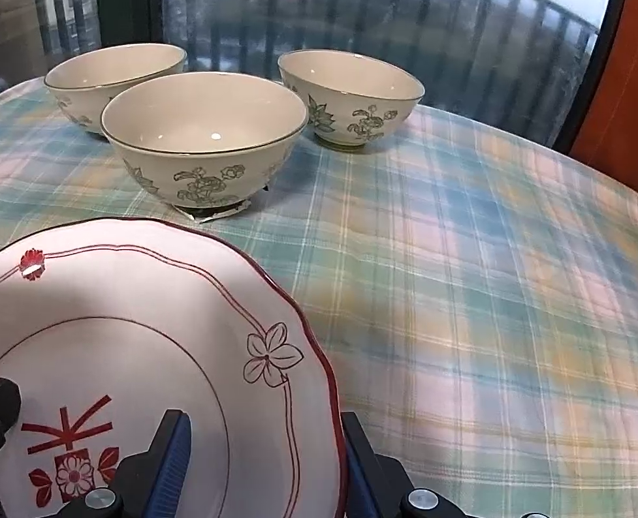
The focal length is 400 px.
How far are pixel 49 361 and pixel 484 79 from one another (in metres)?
0.67

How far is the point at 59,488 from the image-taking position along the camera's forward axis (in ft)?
0.30

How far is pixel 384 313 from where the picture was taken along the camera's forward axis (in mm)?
225

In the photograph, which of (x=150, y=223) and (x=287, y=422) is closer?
(x=287, y=422)

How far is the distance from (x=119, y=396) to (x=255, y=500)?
62 millimetres

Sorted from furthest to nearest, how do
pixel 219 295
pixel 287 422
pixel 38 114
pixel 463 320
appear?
pixel 38 114
pixel 463 320
pixel 219 295
pixel 287 422

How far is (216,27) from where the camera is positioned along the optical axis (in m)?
0.57

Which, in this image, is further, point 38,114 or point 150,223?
point 38,114

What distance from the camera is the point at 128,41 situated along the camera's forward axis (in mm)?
517

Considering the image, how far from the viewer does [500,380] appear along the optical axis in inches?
8.17

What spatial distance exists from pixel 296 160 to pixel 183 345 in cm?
22.6

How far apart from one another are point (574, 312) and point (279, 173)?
0.821 feet

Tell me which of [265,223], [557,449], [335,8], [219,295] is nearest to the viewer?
[219,295]

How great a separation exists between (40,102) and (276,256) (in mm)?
373

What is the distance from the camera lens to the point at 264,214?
267 millimetres

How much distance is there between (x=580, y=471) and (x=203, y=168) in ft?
0.88

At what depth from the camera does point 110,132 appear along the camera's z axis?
0.20m

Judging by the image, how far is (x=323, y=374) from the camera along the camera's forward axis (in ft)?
0.33

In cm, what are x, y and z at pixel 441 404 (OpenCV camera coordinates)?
(6.5, 7.2, 19.0)

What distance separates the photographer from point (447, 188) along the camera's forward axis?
337 mm

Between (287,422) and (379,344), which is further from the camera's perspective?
(379,344)

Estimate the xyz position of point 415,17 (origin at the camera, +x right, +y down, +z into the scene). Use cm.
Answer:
(15.8, -37.0, 52.4)

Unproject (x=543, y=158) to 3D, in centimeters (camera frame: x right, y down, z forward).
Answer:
(27.5, -13.0, 42.6)
